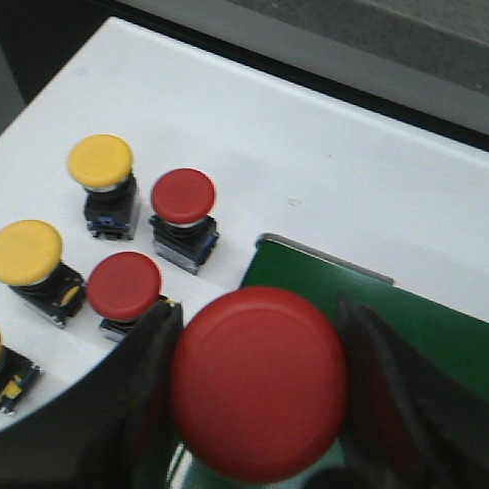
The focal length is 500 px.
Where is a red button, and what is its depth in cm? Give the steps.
Pixel: (259, 367)
Opposite edges: (172, 384), (346, 384)
Size in pixels = 346 - 172 = 174 px
Real size ≈ 3.6 cm
Distance = focal length * real size / size in pixels = 500 * 3.6 / 174 = 10.3 cm
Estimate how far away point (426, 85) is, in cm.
40.0
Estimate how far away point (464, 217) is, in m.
0.387
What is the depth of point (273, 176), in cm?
39.3
